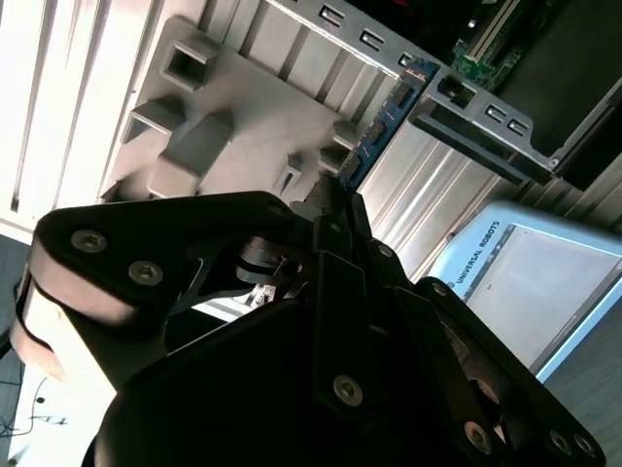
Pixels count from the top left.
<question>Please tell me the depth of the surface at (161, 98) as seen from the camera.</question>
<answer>That's 13.9 inches.</answer>
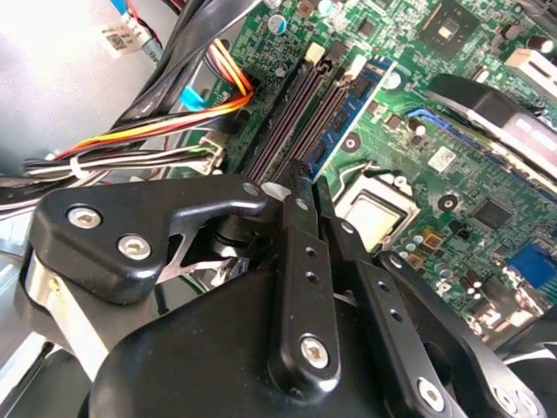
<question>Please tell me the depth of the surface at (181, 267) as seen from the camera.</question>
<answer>That's 4.0 inches.</answer>
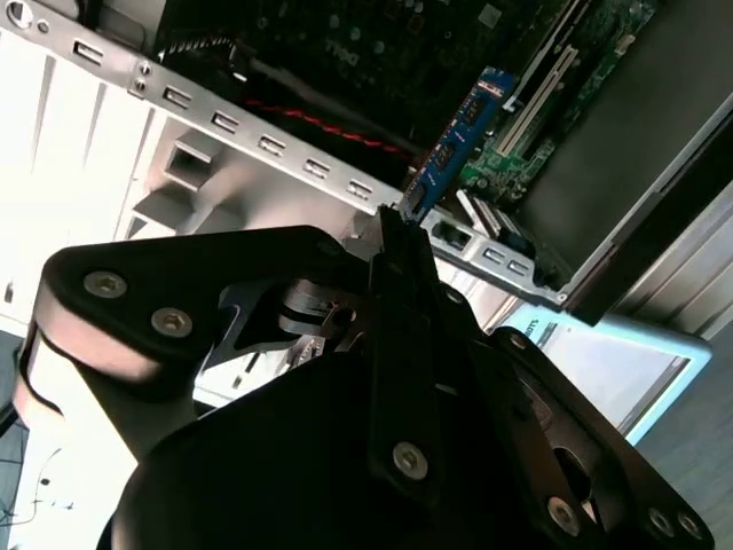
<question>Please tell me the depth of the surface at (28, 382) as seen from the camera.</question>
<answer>That's 3.2 inches.</answer>
